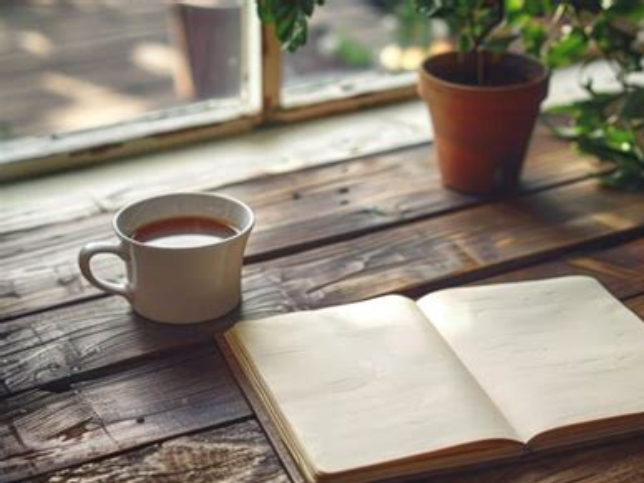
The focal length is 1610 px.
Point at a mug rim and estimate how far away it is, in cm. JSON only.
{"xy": [175, 195], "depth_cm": 111.9}
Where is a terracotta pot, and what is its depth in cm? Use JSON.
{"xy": [482, 117], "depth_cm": 126.0}
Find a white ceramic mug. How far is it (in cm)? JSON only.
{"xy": [176, 266], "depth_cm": 106.4}
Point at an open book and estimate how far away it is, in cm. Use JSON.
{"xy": [458, 380], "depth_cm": 103.5}
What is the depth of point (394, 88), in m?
1.52
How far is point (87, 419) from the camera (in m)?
1.01
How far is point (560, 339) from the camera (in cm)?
109.0
